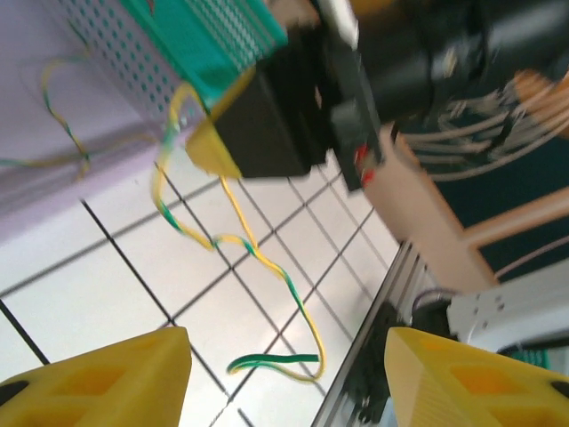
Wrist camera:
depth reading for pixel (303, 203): 22.7 inches
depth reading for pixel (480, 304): 16.1 inches
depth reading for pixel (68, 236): 12.4 inches
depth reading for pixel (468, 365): 2.8 inches
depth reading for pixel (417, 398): 2.9 inches
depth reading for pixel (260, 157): 7.1 inches
